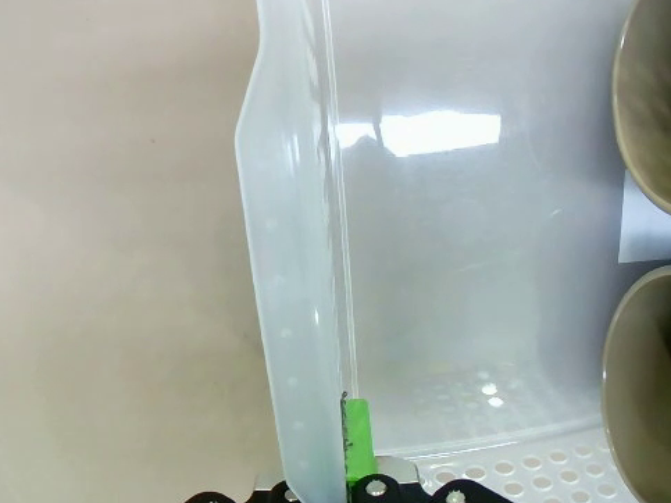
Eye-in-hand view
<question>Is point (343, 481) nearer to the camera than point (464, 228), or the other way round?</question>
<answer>Point (343, 481), it seems.</answer>
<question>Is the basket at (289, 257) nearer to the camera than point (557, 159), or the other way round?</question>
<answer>The basket at (289, 257), it seems.</answer>
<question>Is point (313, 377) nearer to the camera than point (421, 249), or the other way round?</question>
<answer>Point (313, 377), it seems.</answer>
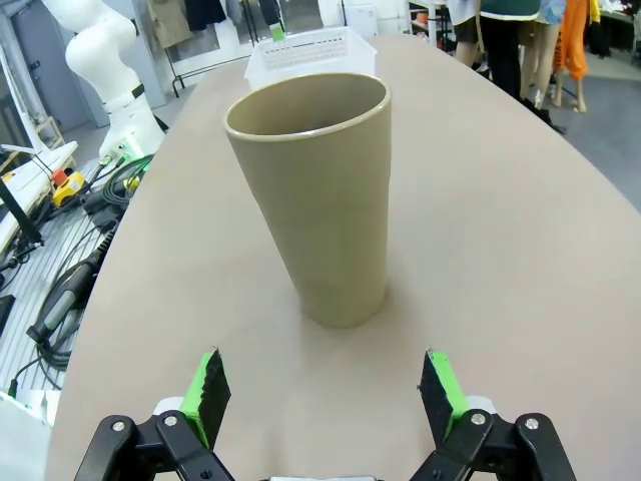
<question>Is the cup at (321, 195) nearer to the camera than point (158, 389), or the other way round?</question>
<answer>The cup at (321, 195), it seems.</answer>
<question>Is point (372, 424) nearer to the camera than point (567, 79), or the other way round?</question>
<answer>Point (372, 424), it seems.</answer>
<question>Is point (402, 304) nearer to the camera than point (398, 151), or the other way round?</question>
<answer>Point (402, 304), it seems.</answer>
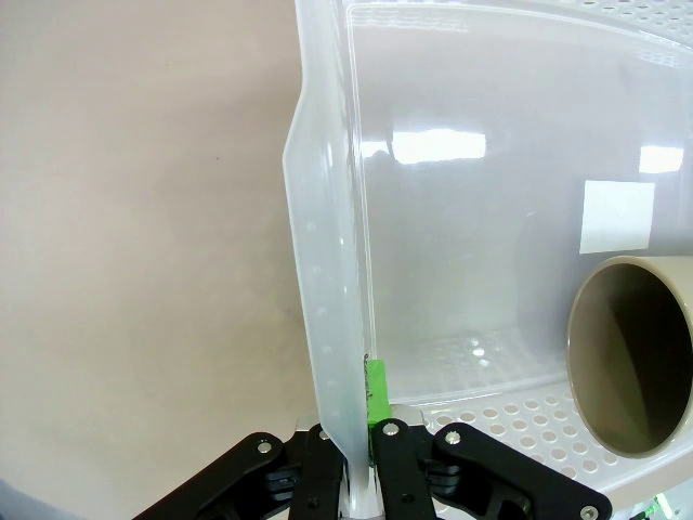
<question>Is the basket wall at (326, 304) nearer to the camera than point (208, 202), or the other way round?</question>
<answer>The basket wall at (326, 304), it seems.</answer>
